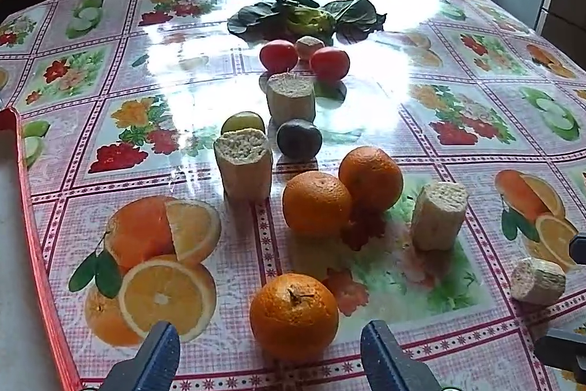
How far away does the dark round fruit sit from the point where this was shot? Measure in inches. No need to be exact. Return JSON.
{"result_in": 8}

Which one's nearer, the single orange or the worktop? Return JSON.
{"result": "single orange"}

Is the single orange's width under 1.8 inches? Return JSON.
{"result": true}

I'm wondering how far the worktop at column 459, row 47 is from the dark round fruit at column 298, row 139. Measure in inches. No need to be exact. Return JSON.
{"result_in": 12}

